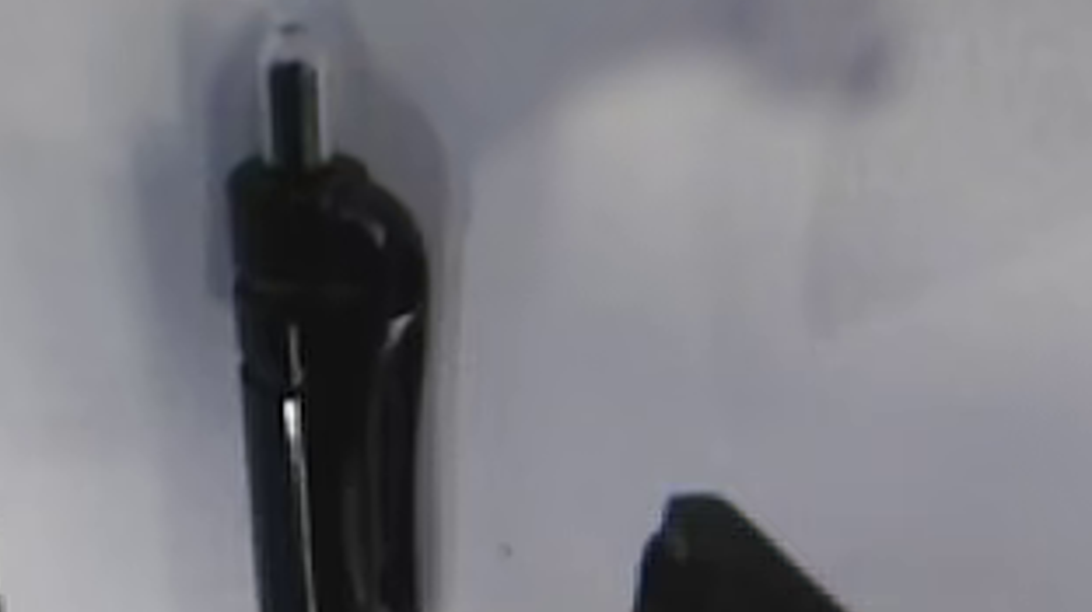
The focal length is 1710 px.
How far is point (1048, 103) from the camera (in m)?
0.137
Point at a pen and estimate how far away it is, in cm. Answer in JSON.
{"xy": [337, 578], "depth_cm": 14.5}
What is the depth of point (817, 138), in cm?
13.9
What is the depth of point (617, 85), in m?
0.138
